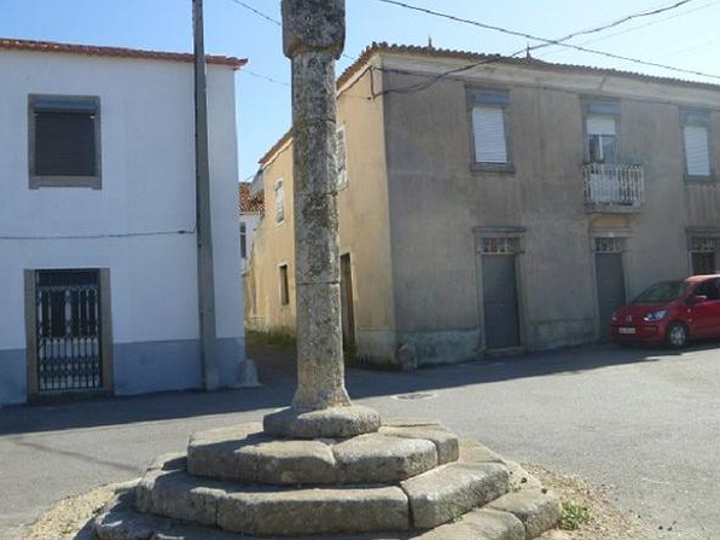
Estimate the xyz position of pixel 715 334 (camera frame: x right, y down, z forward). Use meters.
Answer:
(7.62, 1.38, 14.81)

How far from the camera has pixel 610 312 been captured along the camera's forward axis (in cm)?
1652

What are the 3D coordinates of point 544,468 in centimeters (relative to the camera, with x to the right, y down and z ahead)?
(159, 172, 585)

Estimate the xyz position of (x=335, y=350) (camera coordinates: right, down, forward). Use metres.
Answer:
(-0.20, 0.63, 5.14)

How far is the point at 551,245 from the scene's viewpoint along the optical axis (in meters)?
15.7

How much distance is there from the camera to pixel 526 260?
1529 cm

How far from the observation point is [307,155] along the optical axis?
17.1ft

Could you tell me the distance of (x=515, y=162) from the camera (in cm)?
1552

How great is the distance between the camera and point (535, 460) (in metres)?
6.13

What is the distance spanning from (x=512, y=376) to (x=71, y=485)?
317 inches

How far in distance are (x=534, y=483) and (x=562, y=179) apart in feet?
40.5

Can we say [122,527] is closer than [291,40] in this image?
Yes

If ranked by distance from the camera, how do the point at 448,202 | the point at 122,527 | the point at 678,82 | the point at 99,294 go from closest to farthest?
the point at 122,527 < the point at 99,294 < the point at 448,202 < the point at 678,82

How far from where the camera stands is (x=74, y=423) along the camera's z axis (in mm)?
9224

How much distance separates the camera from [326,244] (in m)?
5.15

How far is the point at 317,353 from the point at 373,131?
33.3ft

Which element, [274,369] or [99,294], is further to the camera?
[274,369]

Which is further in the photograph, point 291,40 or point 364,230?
point 364,230

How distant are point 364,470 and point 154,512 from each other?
4.68 ft

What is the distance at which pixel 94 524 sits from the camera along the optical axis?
434 centimetres

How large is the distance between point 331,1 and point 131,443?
540 cm

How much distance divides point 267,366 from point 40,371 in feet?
16.9

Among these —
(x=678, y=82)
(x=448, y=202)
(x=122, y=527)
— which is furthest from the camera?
(x=678, y=82)
